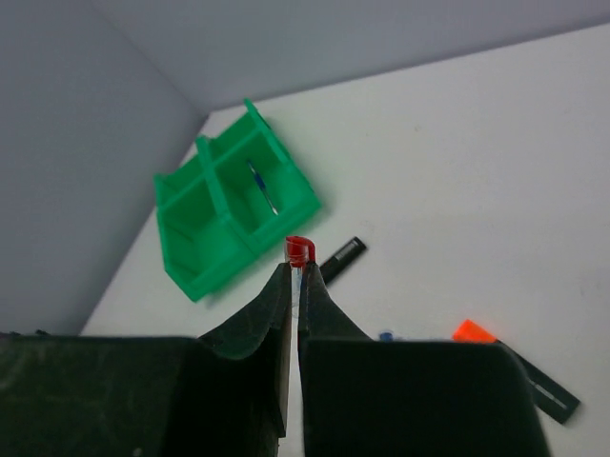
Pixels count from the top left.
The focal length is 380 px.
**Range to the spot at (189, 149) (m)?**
0.957m.

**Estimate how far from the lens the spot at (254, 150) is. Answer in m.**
0.625m.

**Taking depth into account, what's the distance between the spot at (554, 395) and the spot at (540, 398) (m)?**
0.010m.

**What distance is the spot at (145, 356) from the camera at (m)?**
0.033m.

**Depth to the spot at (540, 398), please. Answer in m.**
0.297m.

